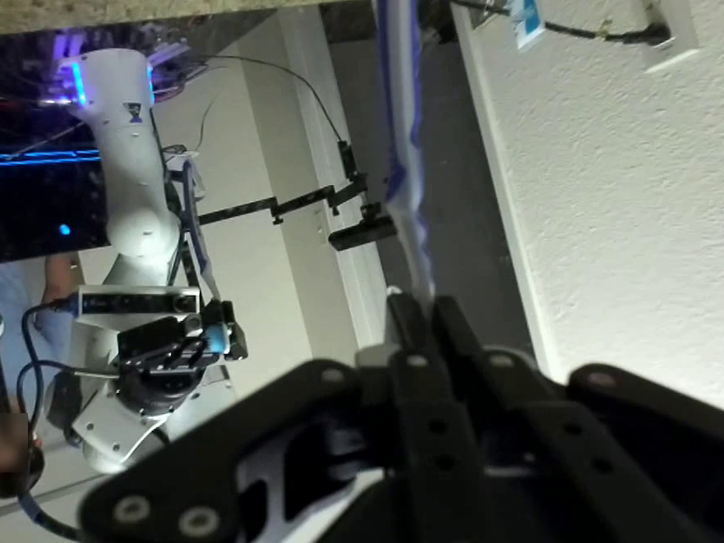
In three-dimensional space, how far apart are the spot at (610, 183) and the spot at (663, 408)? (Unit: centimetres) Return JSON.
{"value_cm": 85.0}

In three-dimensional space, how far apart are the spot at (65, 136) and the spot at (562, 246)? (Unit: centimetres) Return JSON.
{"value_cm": 105.3}

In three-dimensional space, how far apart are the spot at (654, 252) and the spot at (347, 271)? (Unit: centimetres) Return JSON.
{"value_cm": 151.1}

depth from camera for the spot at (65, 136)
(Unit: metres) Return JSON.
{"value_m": 1.291}

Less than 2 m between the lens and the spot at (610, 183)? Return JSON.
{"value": true}

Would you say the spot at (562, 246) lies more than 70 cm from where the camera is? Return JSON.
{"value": true}

